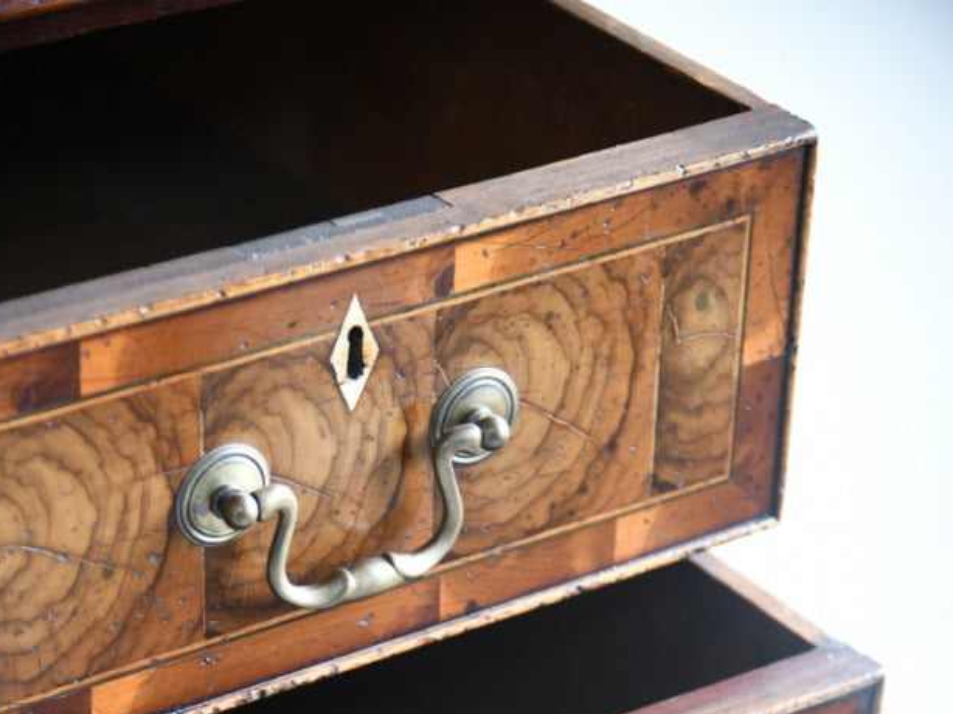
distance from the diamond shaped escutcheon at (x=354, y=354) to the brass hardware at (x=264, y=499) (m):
0.06
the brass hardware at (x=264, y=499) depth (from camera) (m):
1.55
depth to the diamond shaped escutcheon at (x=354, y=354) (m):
1.55
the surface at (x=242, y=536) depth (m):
1.57
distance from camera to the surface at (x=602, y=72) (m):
1.70
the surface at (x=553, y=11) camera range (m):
1.72
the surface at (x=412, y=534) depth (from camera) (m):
1.62
